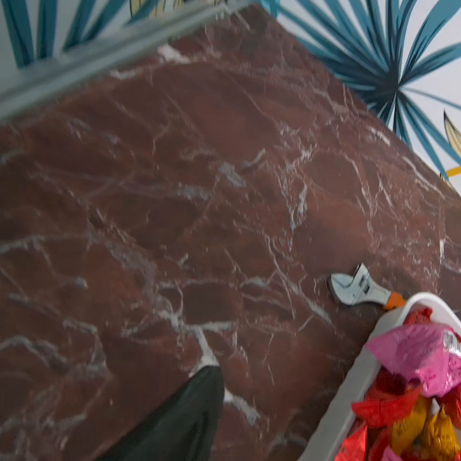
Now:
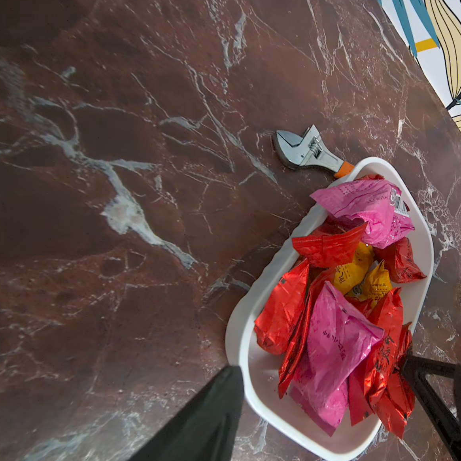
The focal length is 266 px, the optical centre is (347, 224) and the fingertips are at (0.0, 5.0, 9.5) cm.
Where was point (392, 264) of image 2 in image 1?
[453, 411]
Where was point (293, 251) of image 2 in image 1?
[351, 412]
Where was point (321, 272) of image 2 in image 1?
[379, 433]
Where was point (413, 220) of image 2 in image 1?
out of view
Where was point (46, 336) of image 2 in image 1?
out of view
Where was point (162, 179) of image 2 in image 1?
[238, 335]
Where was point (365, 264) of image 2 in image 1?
[423, 408]
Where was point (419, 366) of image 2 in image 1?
out of view
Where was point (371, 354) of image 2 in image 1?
out of view
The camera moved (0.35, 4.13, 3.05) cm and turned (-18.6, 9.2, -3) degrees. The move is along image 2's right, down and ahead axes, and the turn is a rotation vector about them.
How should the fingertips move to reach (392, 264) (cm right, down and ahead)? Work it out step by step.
In image 1: (453, 411)
Lens distortion: small, but non-square pixels can throw off triangulation
Estimated depth ≈ 28.1 cm
Right of the camera ≈ 4.7 cm
Down from the camera ≈ 3.9 cm
From the fingertips = (right, down, depth) - fingertips = (4.7, 3.9, 28.1) - (0.0, 5.0, 9.5) = (4.7, -1.1, 18.6) cm
Would the fingertips close on that exact spot? no
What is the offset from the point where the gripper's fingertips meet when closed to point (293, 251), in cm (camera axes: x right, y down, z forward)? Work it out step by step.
In image 1: (351, 412)
Lens distortion: small, but non-square pixels can throw off triangulation
Estimated depth ≈ 19.9 cm
Right of the camera = (x - centre x) * depth / focal length = (293 - 347) * 19.9 / 266 = -4.0 cm
Down from the camera = (y - centre y) * depth / focal length = (251 - 224) * 19.9 / 266 = 2.0 cm
From the fingertips = (right, down, depth) - fingertips = (-4.0, 2.0, 19.9) - (0.0, 5.0, 9.5) = (-4.0, -3.0, 10.4) cm
Would the fingertips close on that exact spot? no
